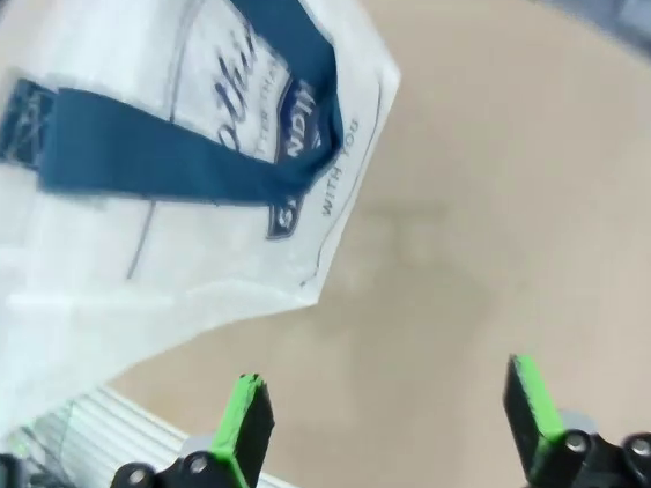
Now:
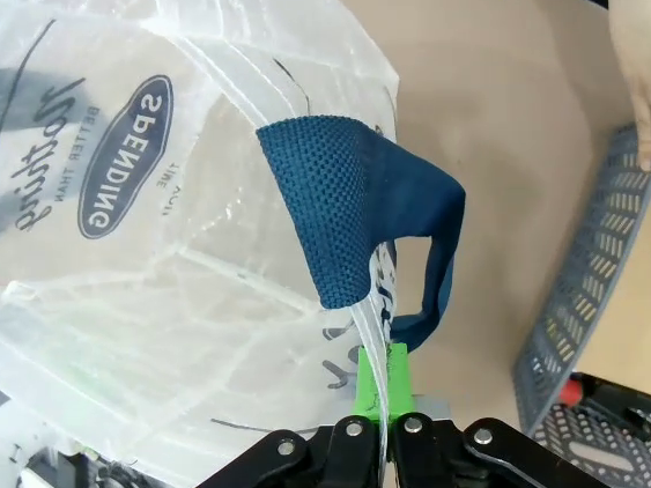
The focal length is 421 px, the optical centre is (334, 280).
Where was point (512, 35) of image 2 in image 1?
[460, 30]
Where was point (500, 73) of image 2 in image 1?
[447, 60]
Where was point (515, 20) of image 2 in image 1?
[463, 18]
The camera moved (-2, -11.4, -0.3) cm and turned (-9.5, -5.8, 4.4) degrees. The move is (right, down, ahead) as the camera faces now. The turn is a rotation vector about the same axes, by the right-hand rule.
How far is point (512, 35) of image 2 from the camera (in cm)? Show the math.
In image 1: (460, 30)
Lens distortion: too large to triangulate
Estimated depth ≈ 33.6 cm
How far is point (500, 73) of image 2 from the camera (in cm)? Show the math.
In image 1: (447, 60)
Lens distortion: too large to triangulate
Estimated depth ≈ 34.9 cm
